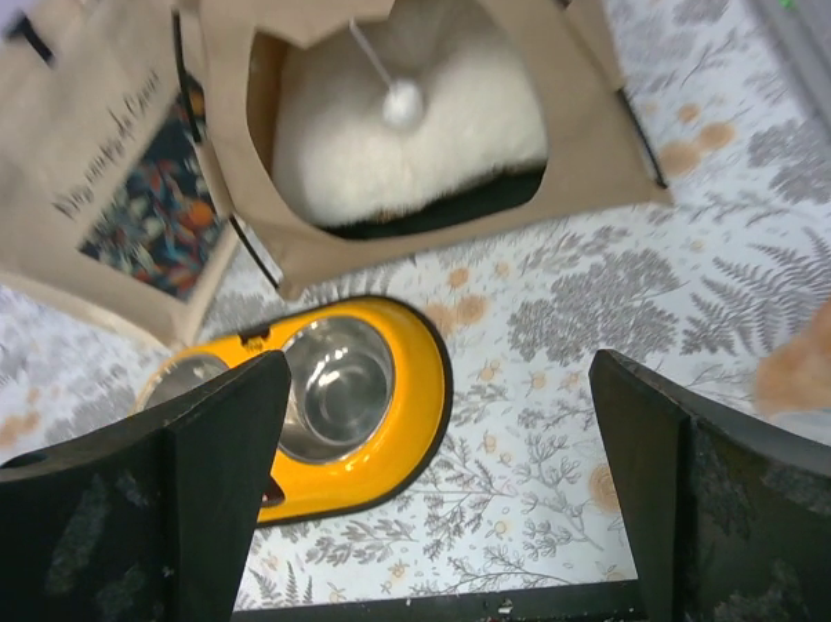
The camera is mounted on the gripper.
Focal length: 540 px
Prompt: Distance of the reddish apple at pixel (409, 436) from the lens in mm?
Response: not in the image

